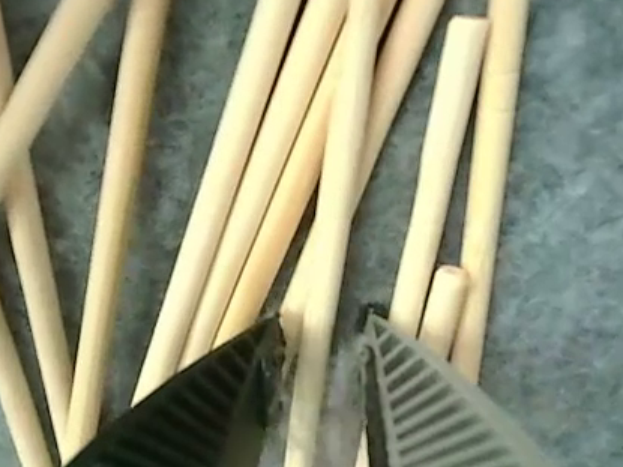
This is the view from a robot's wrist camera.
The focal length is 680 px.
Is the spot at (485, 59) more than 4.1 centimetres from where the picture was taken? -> yes
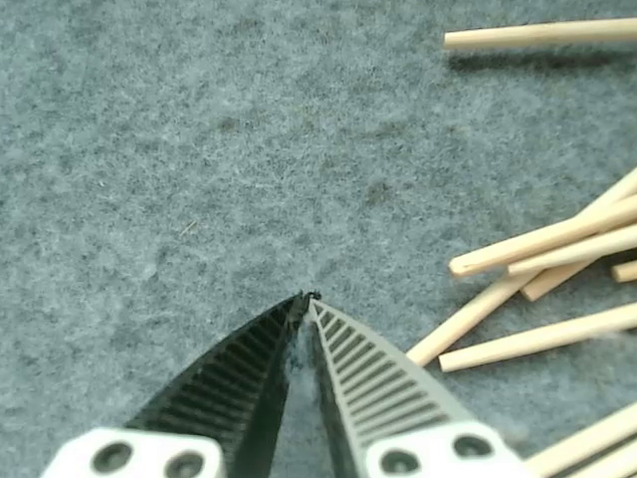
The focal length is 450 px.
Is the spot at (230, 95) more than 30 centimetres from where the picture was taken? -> no
